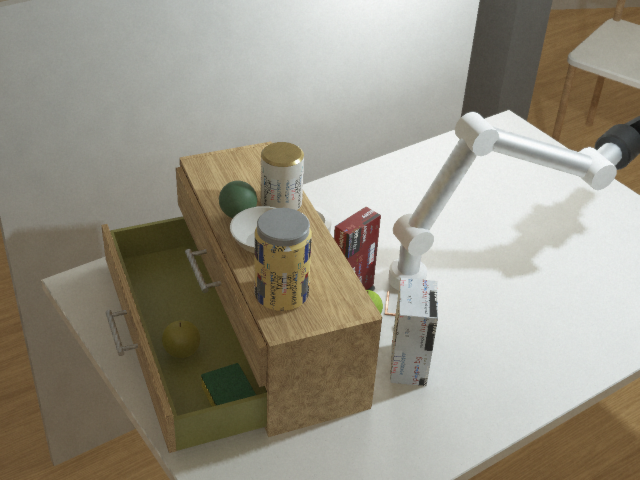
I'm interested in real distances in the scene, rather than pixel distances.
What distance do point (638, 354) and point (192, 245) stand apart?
879mm

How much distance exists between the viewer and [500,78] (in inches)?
114.60

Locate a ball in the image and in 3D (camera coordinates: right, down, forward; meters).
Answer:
(237, 198), at (-0.140, -0.070, 1.595)

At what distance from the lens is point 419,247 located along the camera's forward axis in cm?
175.8

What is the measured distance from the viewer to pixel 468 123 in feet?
5.49

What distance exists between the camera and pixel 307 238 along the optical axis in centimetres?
140.3

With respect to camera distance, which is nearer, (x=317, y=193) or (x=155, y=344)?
(x=155, y=344)

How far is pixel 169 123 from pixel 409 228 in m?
0.59

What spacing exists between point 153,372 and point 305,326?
26.4 cm

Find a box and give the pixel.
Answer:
(360, 243)

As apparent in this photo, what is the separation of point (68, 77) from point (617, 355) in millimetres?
1154

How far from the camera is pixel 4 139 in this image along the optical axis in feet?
5.89

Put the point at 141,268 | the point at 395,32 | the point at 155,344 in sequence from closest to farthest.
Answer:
the point at 155,344
the point at 141,268
the point at 395,32

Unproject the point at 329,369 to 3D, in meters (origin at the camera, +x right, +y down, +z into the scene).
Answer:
(0.015, 0.205, 1.488)

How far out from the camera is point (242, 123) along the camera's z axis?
6.960 feet

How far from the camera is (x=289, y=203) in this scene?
1.64m

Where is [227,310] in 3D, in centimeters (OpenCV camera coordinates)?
(-15.6, 11.9, 158.4)

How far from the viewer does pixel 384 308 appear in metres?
1.79

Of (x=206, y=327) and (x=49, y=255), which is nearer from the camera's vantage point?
(x=206, y=327)
